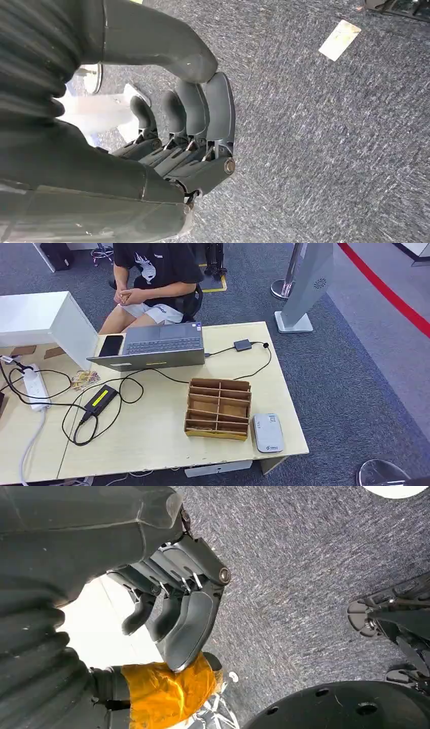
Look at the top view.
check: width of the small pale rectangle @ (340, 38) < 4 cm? no
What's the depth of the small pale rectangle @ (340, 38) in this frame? 547 mm
